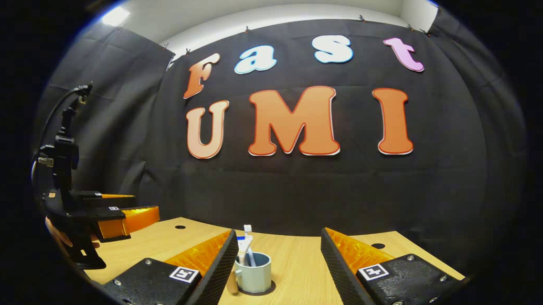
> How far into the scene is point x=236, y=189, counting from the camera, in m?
About 0.659 m
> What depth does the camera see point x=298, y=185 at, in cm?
About 57.1 cm
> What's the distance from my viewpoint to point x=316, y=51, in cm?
About 58.3 cm
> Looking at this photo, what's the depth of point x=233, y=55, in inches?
About 29.6 in
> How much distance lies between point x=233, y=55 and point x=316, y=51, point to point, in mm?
About 443 mm
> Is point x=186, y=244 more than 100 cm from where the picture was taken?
Nope
